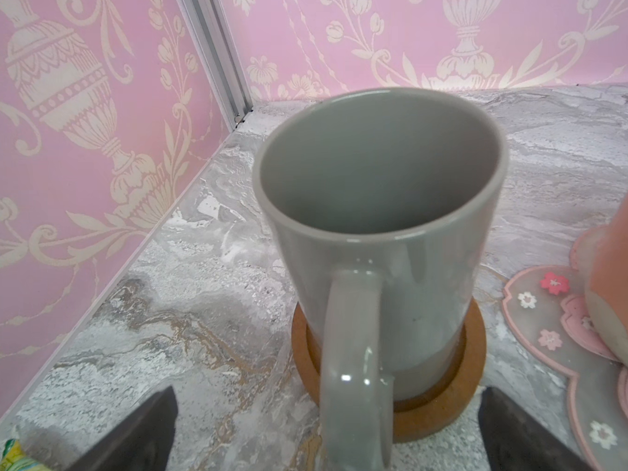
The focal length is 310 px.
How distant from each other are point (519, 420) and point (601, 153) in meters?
0.275

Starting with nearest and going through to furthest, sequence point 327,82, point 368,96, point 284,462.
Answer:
point 368,96 < point 284,462 < point 327,82

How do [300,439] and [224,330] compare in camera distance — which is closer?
[300,439]

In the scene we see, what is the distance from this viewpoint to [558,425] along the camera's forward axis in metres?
0.142

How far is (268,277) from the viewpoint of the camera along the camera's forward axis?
0.234m

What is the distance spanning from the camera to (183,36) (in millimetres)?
398

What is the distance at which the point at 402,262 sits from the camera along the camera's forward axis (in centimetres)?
8.0

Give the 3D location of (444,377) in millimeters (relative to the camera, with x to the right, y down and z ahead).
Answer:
(66, 67, 157)

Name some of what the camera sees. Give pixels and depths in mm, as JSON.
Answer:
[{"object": "grey-green mug", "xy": [381, 242], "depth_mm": 75}, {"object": "brown disc", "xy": [463, 387], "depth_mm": 151}]

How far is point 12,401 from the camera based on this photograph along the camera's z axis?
265 millimetres

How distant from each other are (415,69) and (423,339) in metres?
0.374

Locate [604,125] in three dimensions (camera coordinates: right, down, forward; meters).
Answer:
(0.262, -0.093, 0.268)

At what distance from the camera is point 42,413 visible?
0.201m

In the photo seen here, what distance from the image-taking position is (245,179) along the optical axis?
12.85 inches

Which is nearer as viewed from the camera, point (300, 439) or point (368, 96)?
point (368, 96)

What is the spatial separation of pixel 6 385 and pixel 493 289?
1.212 ft

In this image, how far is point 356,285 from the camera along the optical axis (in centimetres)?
8.1

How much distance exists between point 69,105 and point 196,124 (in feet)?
0.535
